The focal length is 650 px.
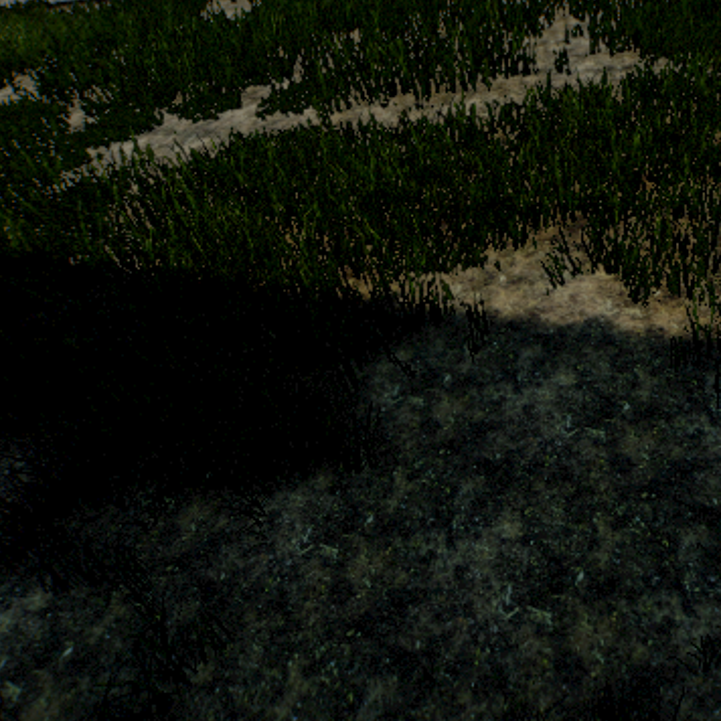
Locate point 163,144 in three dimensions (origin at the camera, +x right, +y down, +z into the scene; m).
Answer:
(-2.30, -2.57, 7.99)

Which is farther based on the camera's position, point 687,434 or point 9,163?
point 9,163

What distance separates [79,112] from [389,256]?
7326 mm

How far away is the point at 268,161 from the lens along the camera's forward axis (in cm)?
640

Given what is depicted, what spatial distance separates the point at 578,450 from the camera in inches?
121

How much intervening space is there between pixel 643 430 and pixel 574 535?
0.70 metres

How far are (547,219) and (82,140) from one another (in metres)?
6.34

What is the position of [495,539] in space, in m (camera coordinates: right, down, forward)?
(0.61, 0.80, 2.84)

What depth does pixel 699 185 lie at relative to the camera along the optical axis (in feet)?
13.9

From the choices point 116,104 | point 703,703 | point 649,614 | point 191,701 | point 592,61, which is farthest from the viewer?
point 116,104

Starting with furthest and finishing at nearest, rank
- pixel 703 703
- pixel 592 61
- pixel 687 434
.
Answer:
pixel 592 61 → pixel 687 434 → pixel 703 703

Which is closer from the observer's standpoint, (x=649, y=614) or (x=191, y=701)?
(x=649, y=614)

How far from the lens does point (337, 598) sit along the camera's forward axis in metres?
2.84

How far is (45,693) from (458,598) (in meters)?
1.77

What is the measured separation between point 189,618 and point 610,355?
250cm

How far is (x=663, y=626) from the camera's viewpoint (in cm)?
236

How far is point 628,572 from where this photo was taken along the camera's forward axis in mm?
2558

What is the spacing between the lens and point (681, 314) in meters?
3.61

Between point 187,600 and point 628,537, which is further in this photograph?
point 187,600

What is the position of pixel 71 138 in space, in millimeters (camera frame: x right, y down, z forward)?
(-3604, -2818, 8650)

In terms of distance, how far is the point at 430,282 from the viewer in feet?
14.3

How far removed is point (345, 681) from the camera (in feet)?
8.38

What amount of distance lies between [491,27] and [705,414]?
6749mm
